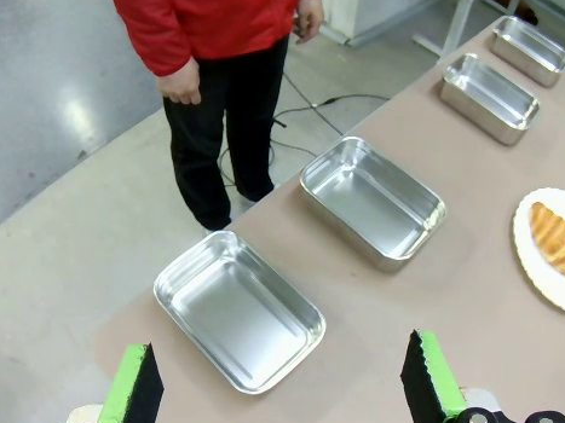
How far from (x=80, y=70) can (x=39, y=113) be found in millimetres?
340

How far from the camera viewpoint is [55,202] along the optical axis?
1662 millimetres

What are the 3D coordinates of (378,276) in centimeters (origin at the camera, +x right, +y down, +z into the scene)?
(12.7, 8.4, 56.8)

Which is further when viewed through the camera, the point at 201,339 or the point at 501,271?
the point at 501,271

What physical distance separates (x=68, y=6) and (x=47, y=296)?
2088 mm

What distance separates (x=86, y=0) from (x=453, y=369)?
3.00m

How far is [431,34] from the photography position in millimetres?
2355

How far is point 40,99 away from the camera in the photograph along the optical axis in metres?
1.99

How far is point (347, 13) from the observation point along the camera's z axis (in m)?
2.07

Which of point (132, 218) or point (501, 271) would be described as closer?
point (501, 271)

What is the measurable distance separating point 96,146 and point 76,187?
0.745 ft

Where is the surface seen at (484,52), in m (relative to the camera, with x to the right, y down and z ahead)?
(0.449, -0.353, 0.861)

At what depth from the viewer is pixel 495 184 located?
2.177 ft

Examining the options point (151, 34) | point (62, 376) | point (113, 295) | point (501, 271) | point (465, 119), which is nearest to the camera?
point (501, 271)

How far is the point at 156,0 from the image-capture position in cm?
63.6

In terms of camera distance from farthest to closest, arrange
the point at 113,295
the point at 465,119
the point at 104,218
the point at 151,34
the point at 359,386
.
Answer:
the point at 104,218
the point at 113,295
the point at 465,119
the point at 151,34
the point at 359,386

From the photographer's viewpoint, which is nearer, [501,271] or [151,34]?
[501,271]

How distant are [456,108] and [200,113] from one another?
1.936 feet

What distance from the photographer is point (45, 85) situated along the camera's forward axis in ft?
6.73

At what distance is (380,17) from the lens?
7.281ft

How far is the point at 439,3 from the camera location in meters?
2.59

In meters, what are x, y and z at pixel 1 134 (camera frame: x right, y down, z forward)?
(-1.389, -0.403, 1.860)

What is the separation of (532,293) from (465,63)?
0.46 metres
